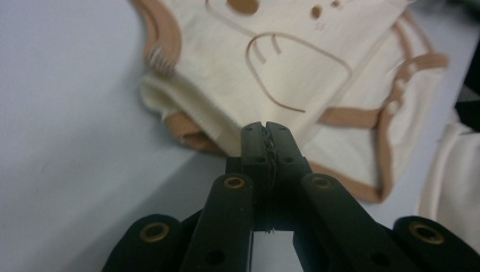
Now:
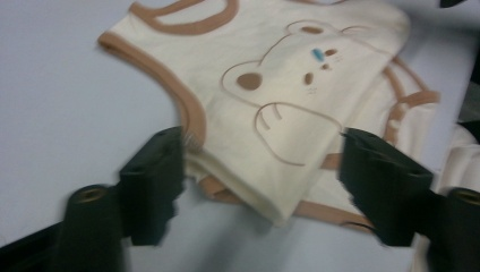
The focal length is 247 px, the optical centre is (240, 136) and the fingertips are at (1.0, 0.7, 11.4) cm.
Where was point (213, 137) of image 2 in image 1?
[190, 62]
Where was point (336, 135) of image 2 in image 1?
[344, 82]
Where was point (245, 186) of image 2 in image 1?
[227, 128]
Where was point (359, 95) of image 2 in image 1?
[370, 43]
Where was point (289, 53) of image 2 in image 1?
out of view
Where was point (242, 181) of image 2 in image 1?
[224, 122]
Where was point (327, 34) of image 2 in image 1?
out of view
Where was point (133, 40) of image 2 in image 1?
out of view
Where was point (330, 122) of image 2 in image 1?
[340, 66]
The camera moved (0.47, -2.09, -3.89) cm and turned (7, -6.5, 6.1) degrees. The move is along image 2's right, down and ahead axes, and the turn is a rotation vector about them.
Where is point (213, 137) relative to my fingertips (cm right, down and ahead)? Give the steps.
Match in image 1: (190, 62)
Lens distortion: small
With the camera's turn undone = (190, 62) rotated by (-7, 6.5, -6.1) degrees = (214, 99)
Parallax in y = 99 − 137 = -38 px
Pixels from centre = 99 − 136 = -37 px
Depth = (focal length × move down − pixels from centre × move ahead) ÷ parallax = (247 × (-2.09) − (-37) × (-3.89)) ÷ (-38) = (-516.23 − 143.93) ÷ (-38) = -660.16 ÷ (-38) = 17.4 cm
Right of the camera = (x − centre x) × depth ÷ focal length = (213 − 240) × 17.4 ÷ 247 = -1.9 cm
Down from the camera = (y − centre y) × depth ÷ focal length = (137 − 136) × 17.4 ÷ 247 = 0.1 cm
Offset = (right, down, depth) − fingertips = (-1.9, 0.1, 17.4) − (1.0, 0.7, 11.4) = (-2.9, -0.6, 6.0) cm
Would the fingertips close on that exact spot? no
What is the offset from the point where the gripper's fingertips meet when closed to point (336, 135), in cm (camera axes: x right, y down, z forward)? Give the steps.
Match in image 1: (344, 82)
Lens distortion: small
With the camera's turn undone = (344, 82) rotated by (-7, 6.5, -6.1) degrees = (371, 98)
Parallax in y = 98 − 135 = -37 px
Pixels from centre = 98 − 136 = -38 px
Depth = (focal length × move down − pixels from centre × move ahead) ÷ parallax = (247 × (-2.09) − (-38) × (-3.89)) ÷ (-37) = (-516.23 − 147.82) ÷ (-37) = -664.05 ÷ (-37) = 17.9 cm
Right of the camera = (x − centre x) × depth ÷ focal length = (336 − 240) × 17.9 ÷ 247 = 7.0 cm
Down from the camera = (y − centre y) × depth ÷ focal length = (135 − 136) × 17.9 ÷ 247 = -0.1 cm
Offset = (right, down, depth) − fingertips = (7.0, -0.1, 17.9) − (1.0, 0.7, 11.4) = (6.0, -0.8, 6.5) cm
Would the fingertips close on that exact spot? no
